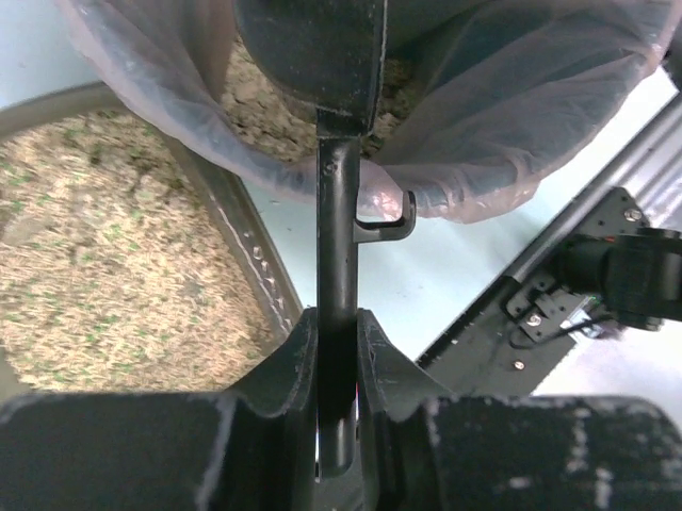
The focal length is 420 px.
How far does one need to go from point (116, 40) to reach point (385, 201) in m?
0.10

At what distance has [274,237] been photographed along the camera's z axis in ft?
1.35

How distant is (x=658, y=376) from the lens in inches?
20.17

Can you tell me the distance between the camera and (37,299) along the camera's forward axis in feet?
1.19

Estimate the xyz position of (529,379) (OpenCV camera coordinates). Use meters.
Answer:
(0.213, 0.140, 0.479)

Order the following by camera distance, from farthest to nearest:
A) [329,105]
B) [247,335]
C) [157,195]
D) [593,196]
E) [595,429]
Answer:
1. [593,196]
2. [247,335]
3. [157,195]
4. [329,105]
5. [595,429]

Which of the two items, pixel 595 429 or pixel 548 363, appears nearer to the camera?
pixel 595 429

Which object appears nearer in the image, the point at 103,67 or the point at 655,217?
the point at 103,67

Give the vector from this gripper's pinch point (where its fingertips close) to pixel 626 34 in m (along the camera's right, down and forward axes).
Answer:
(0.118, -0.111, 0.021)

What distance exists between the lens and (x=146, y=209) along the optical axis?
36.6cm

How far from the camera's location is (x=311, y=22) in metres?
0.09

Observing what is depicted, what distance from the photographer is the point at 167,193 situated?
364 mm

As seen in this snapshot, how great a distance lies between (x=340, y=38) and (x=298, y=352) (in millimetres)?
73

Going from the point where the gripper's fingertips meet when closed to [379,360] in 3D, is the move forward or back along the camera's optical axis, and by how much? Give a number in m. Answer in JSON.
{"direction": "back", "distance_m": 0.050}

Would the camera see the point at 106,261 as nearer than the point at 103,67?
No

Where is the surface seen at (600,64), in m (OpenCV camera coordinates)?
(0.108, -0.082, 0.174)

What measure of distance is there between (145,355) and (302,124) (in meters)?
0.26

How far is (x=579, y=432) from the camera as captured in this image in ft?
0.11

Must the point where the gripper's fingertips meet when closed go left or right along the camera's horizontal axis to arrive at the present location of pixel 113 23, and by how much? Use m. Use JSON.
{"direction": "left", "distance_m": 0.075}

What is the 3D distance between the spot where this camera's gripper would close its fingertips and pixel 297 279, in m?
0.28

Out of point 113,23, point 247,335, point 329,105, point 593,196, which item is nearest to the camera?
point 329,105

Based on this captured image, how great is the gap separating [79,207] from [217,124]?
275mm

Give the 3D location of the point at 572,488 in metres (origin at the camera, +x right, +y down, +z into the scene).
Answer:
(0.016, 0.016, 0.030)

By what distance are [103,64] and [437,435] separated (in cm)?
15.6

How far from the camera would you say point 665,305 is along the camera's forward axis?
33.6cm

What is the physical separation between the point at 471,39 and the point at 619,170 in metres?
0.31

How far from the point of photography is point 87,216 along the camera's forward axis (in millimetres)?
355
